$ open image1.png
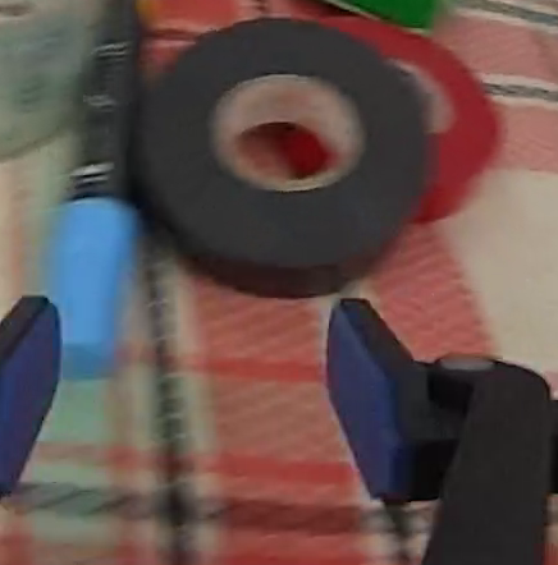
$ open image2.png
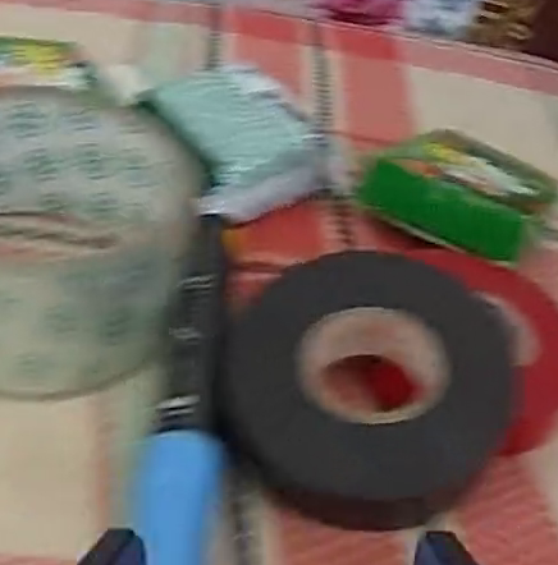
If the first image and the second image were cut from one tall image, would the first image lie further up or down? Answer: Down.
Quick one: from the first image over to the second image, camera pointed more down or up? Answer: Up.
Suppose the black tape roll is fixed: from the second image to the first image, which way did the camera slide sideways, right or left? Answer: Right.
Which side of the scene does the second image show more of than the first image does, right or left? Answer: Left.
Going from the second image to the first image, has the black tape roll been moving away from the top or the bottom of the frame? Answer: The bottom.
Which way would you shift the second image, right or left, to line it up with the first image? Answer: Left.
